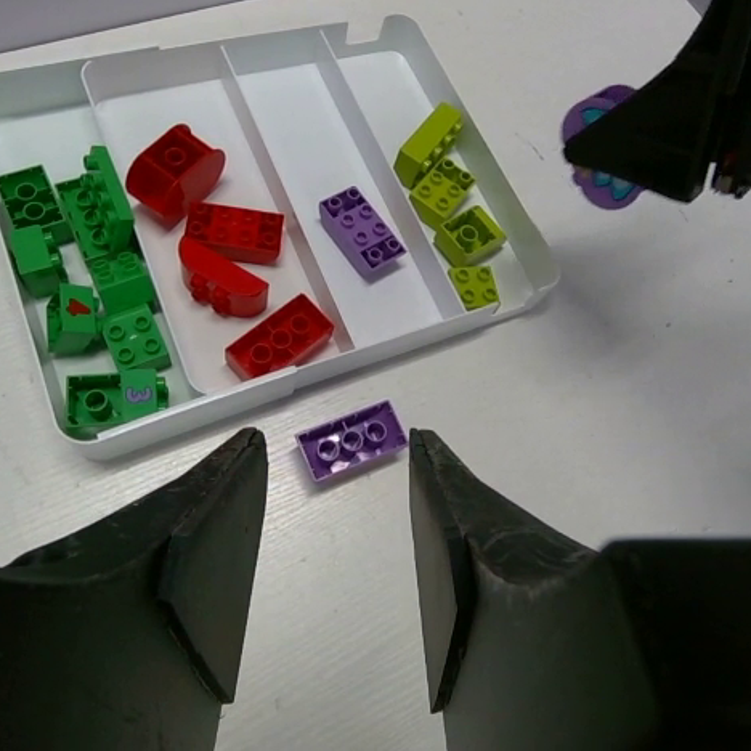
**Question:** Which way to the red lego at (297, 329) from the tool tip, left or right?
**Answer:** Left.

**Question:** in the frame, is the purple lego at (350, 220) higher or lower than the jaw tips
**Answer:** Higher.

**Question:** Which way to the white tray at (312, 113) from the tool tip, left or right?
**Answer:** Left.

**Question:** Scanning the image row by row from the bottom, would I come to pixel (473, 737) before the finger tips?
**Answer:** Yes.

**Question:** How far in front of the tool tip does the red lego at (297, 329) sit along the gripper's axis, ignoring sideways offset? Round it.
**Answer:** 20 centimeters.

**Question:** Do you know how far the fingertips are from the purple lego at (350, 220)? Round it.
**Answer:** 32 centimeters.

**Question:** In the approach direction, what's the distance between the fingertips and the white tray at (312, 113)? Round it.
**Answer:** 39 centimeters.

